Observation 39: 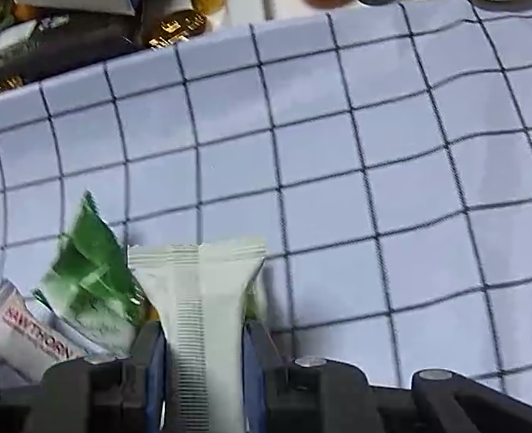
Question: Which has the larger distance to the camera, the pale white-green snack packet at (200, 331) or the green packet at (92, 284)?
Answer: green packet

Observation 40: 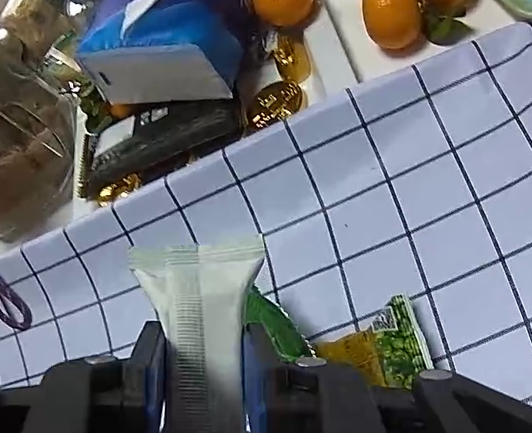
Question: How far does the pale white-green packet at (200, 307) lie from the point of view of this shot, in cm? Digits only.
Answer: 13.3

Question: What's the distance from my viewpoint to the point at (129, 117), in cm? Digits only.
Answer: 42.5

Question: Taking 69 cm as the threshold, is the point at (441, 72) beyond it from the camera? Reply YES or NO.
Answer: NO

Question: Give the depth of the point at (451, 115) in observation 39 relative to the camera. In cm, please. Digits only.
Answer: 26.3

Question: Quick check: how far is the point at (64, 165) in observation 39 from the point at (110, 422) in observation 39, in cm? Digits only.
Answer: 25.0

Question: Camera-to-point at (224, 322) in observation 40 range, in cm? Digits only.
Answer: 13.1

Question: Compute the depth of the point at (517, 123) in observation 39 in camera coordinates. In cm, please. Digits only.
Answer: 25.2

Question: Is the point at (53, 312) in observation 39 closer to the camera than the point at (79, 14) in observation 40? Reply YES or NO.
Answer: YES

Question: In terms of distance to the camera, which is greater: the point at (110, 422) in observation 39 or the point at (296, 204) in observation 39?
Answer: point at (296, 204) in observation 39

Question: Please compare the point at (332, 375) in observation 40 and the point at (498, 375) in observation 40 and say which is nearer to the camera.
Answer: point at (332, 375) in observation 40

